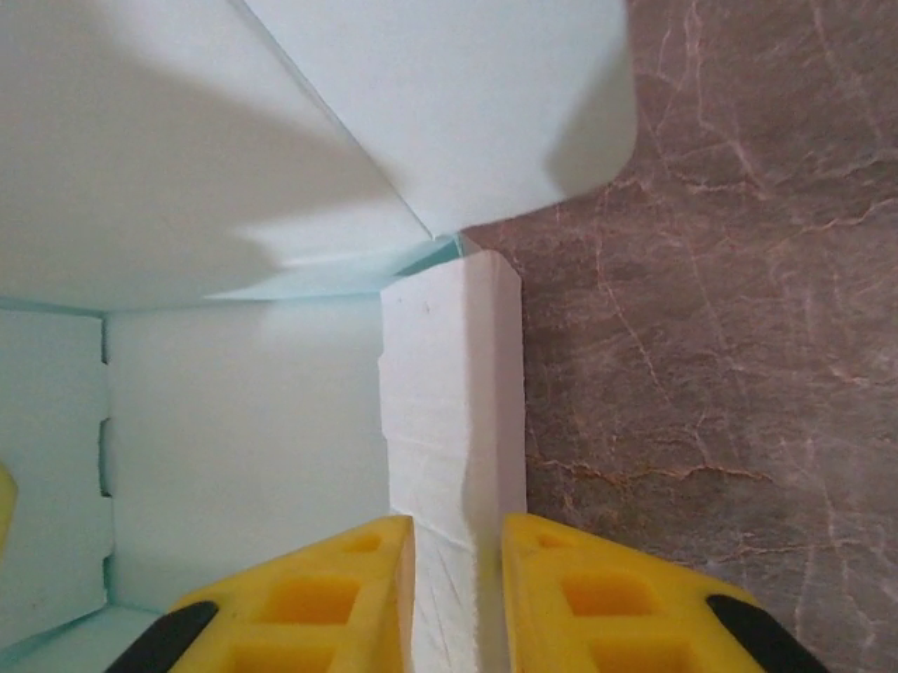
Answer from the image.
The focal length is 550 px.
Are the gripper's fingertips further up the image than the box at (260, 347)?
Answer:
no
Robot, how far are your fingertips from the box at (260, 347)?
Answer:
97 mm
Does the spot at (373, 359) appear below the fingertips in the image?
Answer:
no
